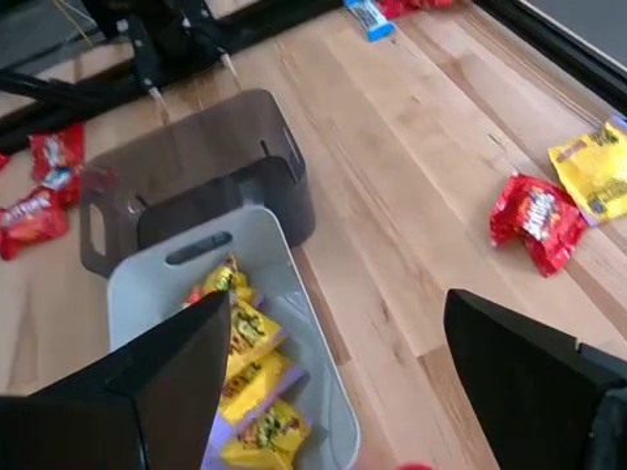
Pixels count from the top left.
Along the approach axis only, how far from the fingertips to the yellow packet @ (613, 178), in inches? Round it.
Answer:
9 in
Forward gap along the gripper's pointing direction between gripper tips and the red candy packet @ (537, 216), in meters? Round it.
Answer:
0.22 m
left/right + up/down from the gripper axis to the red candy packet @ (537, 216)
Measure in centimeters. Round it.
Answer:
Right 18 cm; down 5 cm
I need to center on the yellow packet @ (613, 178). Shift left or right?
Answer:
Right
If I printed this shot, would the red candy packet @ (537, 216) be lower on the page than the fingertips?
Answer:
No
